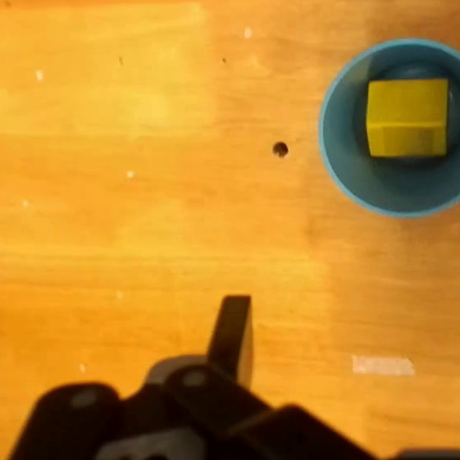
Operator: If the robot collected items in top-down order as shown in the photo, which of the yellow block at (x=407, y=102) or the pale strip would be collected earlier?
Robot: the yellow block
Operator: Does dragging the yellow block at (x=407, y=102) rightward take it away from the middle of the image?
Robot: yes
Operator: In which direction, right or left, would the pale strip travel across the frame if it were brought toward the middle?
Robot: left
Operator: Trimming the image from the top edge downward, which of the pale strip or the yellow block at (x=407, y=102) stays visible longer?
Robot: the pale strip
